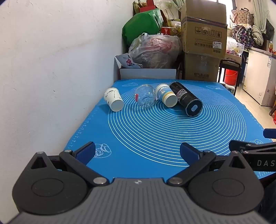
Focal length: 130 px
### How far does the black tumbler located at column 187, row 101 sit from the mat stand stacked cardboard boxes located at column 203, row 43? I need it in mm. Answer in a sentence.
The real-world distance between the mat stand stacked cardboard boxes located at column 203, row 43 and the black tumbler located at column 187, row 101 is approximately 457 mm.

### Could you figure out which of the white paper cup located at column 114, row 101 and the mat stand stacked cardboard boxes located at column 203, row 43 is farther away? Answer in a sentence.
As for the white paper cup located at column 114, row 101 and the mat stand stacked cardboard boxes located at column 203, row 43, the farther away is the mat stand stacked cardboard boxes.

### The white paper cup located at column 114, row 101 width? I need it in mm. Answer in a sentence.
The true width of the white paper cup located at column 114, row 101 is 56 mm.

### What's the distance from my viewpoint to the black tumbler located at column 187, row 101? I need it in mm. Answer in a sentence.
The camera sees the black tumbler located at column 187, row 101 at a depth of 396 mm.

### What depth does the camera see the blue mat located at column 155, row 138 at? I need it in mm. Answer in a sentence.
From the lens, the blue mat located at column 155, row 138 is about 341 mm away.

